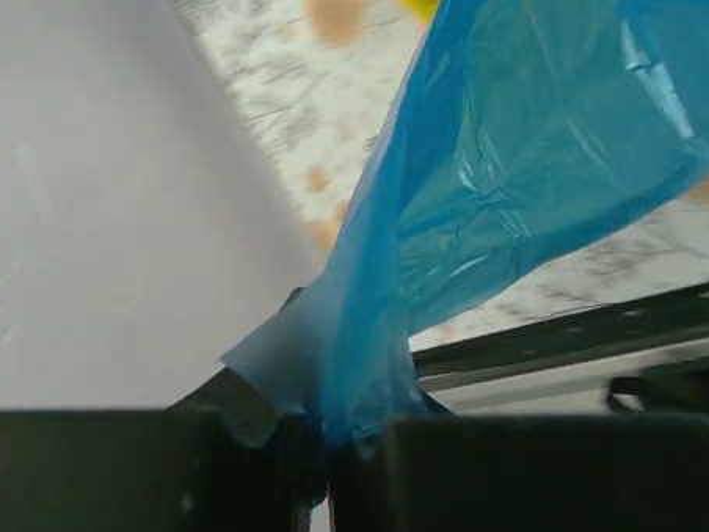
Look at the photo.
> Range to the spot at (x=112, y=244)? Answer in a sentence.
The spot at (x=112, y=244) sits about 0.411 metres away.
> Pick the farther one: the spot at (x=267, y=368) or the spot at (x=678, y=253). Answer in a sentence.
The spot at (x=678, y=253) is further away.
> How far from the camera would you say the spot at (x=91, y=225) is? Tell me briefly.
Approximately 0.405 metres.
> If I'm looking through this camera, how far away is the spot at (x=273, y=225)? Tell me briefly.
0.509 metres, roughly.
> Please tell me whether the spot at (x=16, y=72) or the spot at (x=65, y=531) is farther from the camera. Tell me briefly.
Probably the spot at (x=16, y=72).
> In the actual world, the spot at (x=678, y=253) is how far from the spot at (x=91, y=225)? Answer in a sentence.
It comes to 0.351 metres.
